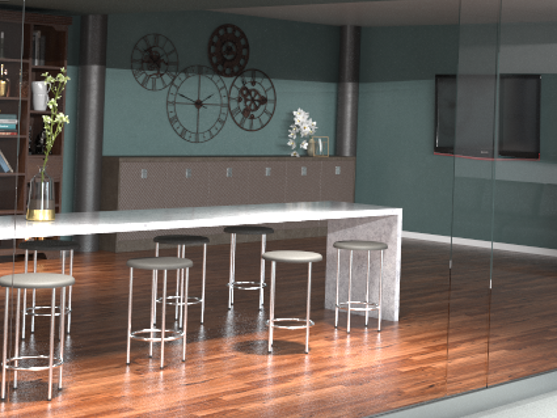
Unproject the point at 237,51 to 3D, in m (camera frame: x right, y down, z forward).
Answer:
(-0.40, -1.56, 11.61)

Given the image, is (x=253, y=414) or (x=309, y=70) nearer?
(x=253, y=414)

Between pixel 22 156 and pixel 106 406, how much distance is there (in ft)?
15.9

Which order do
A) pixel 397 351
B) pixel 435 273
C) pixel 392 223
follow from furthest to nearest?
pixel 435 273 > pixel 392 223 > pixel 397 351

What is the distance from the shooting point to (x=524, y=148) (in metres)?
5.19

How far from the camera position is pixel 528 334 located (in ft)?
17.5

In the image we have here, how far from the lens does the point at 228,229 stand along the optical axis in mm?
7552

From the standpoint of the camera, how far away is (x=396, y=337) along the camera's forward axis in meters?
6.73

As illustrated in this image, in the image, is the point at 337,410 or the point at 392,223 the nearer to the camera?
the point at 337,410

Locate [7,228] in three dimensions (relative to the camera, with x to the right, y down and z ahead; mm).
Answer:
(-772, 51, 3499)

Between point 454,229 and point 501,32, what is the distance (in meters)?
0.90

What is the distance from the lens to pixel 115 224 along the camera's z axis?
5.80 m

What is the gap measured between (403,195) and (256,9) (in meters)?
2.60

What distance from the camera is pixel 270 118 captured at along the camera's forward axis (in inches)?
472

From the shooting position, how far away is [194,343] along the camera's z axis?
6.48 m

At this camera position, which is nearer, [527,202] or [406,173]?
[527,202]

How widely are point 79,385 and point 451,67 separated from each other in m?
7.04

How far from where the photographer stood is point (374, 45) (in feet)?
40.7

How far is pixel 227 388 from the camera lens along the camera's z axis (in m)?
5.47

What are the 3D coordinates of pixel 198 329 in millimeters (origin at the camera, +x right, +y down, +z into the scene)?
(-448, 687, 6900)

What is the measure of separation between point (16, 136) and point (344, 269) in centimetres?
427

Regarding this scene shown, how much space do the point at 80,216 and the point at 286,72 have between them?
20.5ft

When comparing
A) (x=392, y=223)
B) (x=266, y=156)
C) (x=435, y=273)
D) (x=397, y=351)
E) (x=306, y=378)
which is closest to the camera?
(x=306, y=378)
